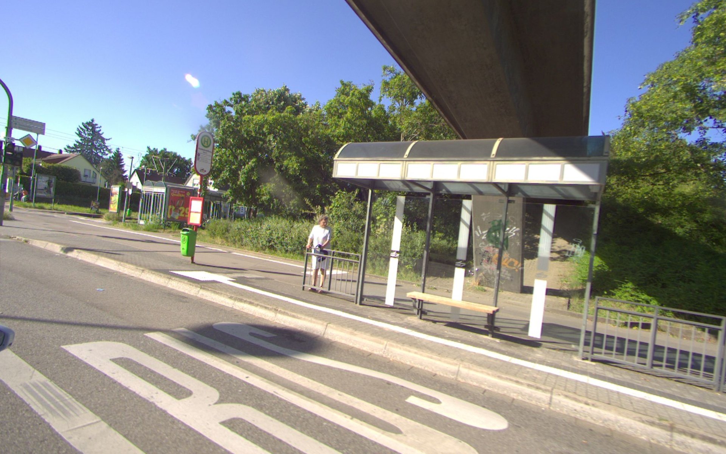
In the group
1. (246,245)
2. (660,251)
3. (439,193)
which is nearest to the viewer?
(439,193)

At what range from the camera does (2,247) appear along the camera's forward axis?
979cm

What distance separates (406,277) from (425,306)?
427cm

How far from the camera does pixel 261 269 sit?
11058 mm

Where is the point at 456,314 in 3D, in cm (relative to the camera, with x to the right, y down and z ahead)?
(162, 131, 653)

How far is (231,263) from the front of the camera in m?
11.7

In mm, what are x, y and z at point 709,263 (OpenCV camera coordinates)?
(10165, 754, 10984)

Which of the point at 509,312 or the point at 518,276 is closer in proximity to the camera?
the point at 509,312

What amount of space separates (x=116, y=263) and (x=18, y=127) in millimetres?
10638

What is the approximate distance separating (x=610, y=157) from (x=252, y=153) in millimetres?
15243

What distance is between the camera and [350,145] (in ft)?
21.4

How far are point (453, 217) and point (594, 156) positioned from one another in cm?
1264

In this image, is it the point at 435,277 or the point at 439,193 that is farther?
the point at 435,277

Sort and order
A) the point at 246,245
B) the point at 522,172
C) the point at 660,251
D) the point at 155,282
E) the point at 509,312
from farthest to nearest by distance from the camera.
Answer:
the point at 246,245, the point at 660,251, the point at 509,312, the point at 155,282, the point at 522,172

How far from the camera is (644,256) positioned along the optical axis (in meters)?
11.6

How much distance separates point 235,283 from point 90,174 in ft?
240

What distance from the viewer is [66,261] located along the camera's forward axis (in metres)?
8.92

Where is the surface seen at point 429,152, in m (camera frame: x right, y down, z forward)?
(0.98, -1.22, 5.61)

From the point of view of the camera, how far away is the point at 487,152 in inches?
200

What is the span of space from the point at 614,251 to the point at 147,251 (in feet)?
49.7

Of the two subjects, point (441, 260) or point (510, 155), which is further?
point (441, 260)

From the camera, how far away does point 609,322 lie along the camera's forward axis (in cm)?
911

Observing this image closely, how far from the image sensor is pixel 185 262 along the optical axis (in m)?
10.4
